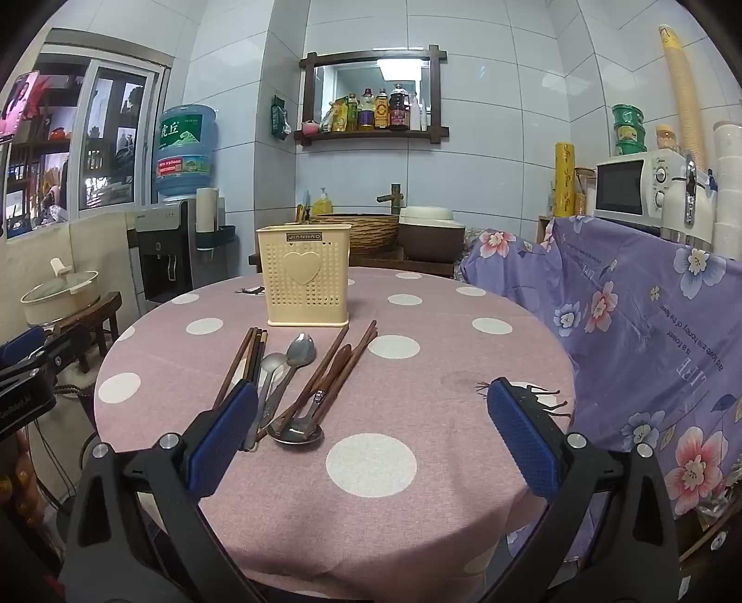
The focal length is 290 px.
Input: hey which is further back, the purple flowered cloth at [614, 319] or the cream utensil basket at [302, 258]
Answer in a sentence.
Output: Comparing the cream utensil basket at [302, 258] and the purple flowered cloth at [614, 319], the more distant object is the purple flowered cloth.
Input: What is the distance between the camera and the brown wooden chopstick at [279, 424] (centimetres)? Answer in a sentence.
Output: The distance between the camera and the brown wooden chopstick at [279, 424] comes out to 22.9 cm.
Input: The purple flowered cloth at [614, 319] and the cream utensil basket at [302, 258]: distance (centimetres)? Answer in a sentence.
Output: The purple flowered cloth at [614, 319] and the cream utensil basket at [302, 258] are 78.0 cm apart.
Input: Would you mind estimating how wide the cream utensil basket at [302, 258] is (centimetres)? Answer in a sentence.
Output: The span of the cream utensil basket at [302, 258] from edge to edge is 13.1 cm.
